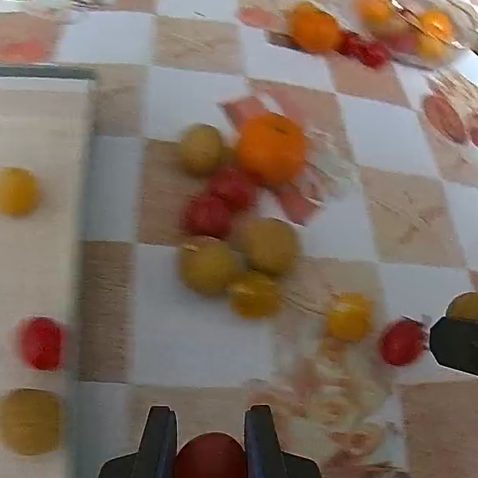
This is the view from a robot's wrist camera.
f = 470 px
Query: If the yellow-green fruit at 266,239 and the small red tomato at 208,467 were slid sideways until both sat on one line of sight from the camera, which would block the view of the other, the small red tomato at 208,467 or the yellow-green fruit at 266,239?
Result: the small red tomato
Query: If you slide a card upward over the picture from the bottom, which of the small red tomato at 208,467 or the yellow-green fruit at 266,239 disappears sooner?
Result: the small red tomato
